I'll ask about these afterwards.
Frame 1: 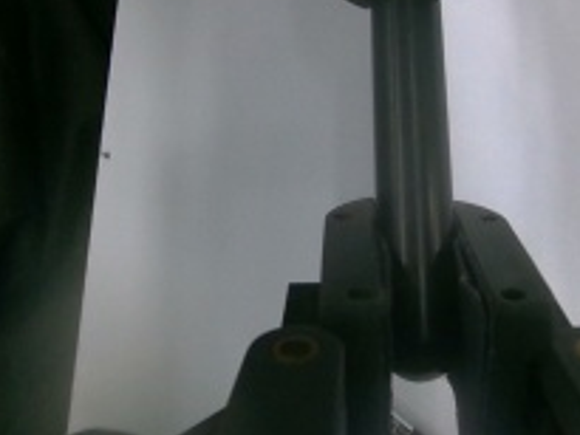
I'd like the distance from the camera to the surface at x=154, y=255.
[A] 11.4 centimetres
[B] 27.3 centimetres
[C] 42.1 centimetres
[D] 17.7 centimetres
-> [D] 17.7 centimetres
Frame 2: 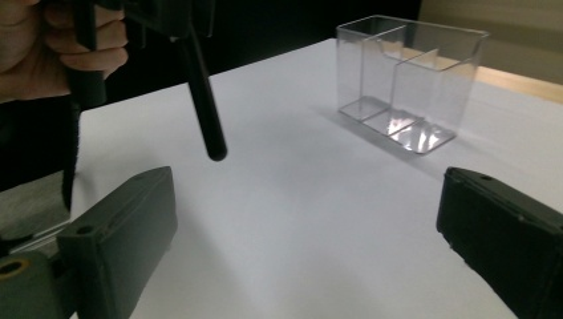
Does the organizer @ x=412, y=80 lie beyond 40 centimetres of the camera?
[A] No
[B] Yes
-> [A] No
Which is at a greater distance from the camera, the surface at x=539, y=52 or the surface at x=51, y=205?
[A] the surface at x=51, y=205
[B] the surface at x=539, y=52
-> [A] the surface at x=51, y=205
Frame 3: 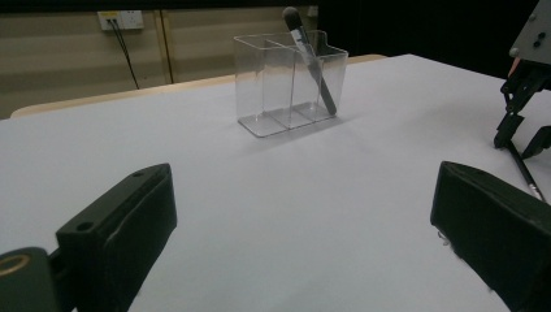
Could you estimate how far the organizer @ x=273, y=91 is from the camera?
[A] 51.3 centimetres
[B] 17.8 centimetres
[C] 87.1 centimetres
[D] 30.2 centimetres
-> [D] 30.2 centimetres
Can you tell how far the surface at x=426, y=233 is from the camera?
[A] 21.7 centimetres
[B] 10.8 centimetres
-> [A] 21.7 centimetres
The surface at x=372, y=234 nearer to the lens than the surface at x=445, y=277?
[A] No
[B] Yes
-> [A] No
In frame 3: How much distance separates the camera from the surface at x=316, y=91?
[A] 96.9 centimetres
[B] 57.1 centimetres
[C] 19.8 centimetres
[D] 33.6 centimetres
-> [D] 33.6 centimetres
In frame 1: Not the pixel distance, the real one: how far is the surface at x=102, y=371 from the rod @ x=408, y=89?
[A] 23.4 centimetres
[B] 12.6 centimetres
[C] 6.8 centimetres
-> [B] 12.6 centimetres
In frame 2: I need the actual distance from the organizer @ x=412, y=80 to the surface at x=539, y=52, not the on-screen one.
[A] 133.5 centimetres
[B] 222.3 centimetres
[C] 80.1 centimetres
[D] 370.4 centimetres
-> [A] 133.5 centimetres
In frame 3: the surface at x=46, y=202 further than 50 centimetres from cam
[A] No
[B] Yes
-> [A] No
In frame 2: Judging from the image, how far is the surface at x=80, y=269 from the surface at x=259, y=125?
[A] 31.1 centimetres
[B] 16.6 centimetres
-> [A] 31.1 centimetres
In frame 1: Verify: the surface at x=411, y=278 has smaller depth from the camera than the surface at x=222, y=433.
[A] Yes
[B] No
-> [B] No
